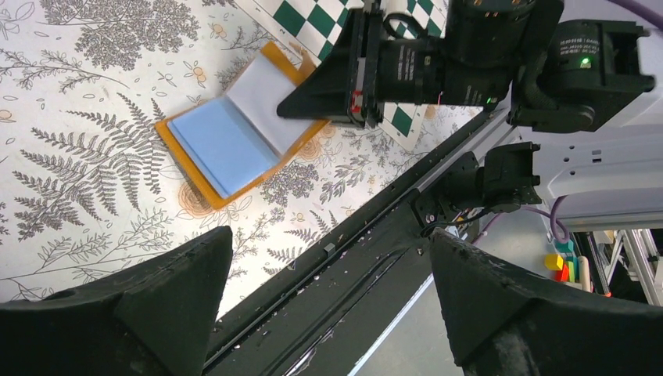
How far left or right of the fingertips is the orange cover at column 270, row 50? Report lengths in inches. Left 2.5 inches.
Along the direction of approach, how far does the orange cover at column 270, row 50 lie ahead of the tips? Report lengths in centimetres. Approx. 25.6 centimetres.
